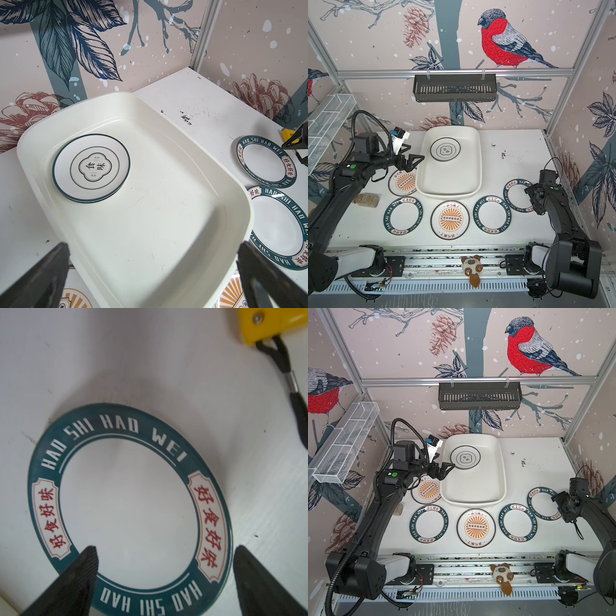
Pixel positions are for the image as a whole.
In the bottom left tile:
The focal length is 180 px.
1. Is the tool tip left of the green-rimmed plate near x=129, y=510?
no
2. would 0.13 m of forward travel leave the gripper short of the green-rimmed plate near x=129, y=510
no
